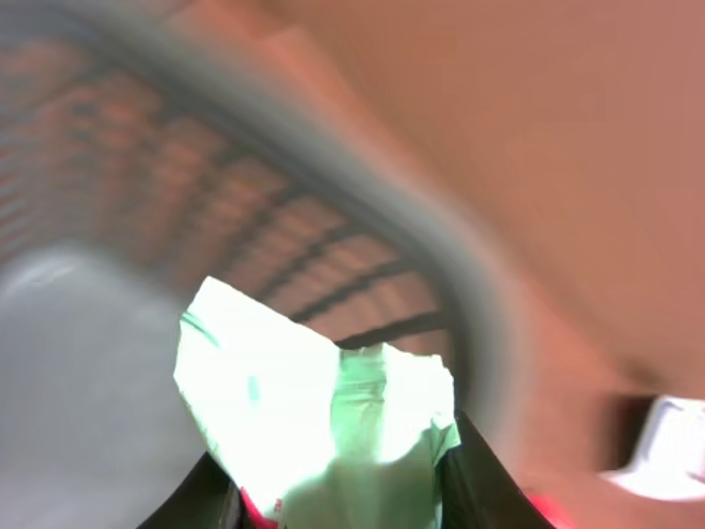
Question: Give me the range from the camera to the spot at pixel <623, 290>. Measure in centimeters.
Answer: around 61.4 cm

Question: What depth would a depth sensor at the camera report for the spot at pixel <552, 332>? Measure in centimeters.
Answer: around 68.0 cm

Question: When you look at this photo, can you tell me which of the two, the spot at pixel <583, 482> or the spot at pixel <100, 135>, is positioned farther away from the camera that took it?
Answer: the spot at pixel <583, 482>

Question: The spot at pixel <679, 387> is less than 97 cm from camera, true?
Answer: yes

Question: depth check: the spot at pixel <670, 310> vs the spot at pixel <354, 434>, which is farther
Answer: the spot at pixel <670, 310>

